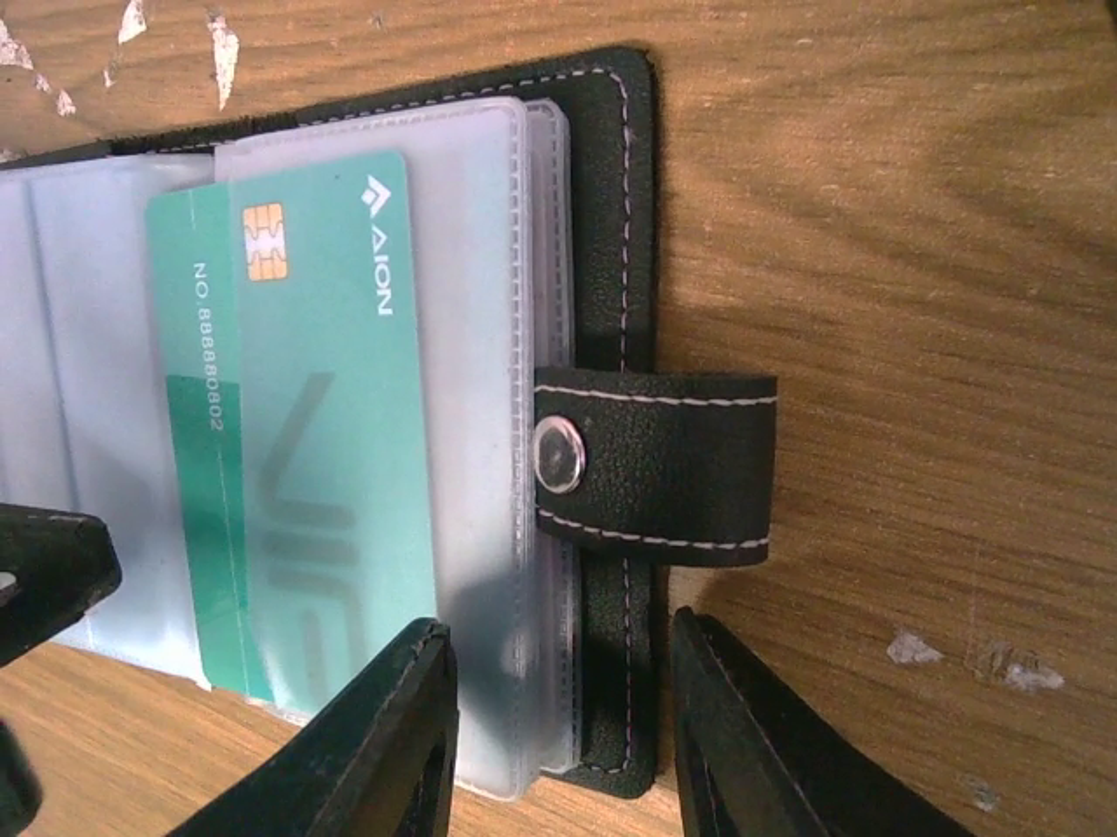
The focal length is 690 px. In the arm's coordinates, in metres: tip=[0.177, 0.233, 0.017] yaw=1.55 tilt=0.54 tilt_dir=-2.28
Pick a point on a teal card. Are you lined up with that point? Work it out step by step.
Teal card: at (285, 271)
Spot straight below the gripper: (564, 655)
Offset right in the image ≈ -0.040 m
Offset up in the image ≈ 0.054 m
Image right, in the arm's axes = (cos(yaw), sin(yaw)) = (cos(1.55), sin(1.55)) = (0.021, 1.000)
Image up, in the arm's axes = (-sin(yaw), cos(yaw)) = (-1.000, 0.021)
Move = offset right · image right + offset up · image up = -0.040 · (0.021, 1.000) + 0.054 · (-1.000, 0.021) = (-0.055, -0.039) m
Target = tip + move = (0.177, 0.233) + (-0.055, -0.039) = (0.122, 0.194) m
Distance to move = √((-0.055)² + (-0.039)²) = 0.067 m
Lined up (within 0.02 m)? 0.067 ≥ 0.02, so no
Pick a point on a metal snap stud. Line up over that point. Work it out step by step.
Metal snap stud: at (561, 449)
Spot straight below the gripper: (564, 655)
Offset right in the image ≈ 0.004 m
Offset up in the image ≈ 0.031 m
Image right, in the arm's axes = (cos(yaw), sin(yaw)) = (cos(1.55), sin(1.55)) = (0.021, 1.000)
Image up, in the arm's axes = (-sin(yaw), cos(yaw)) = (-1.000, 0.021)
Move = offset right · image right + offset up · image up = 0.004 · (0.021, 1.000) + 0.031 · (-1.000, 0.021) = (-0.031, 0.005) m
Target = tip + move = (0.177, 0.233) + (-0.031, 0.005) = (0.146, 0.238) m
Distance to move = √((-0.031)² + 0.005²) = 0.031 m
Lined up before the move (within 0.02 m)? 0.031 ≥ 0.02, so no
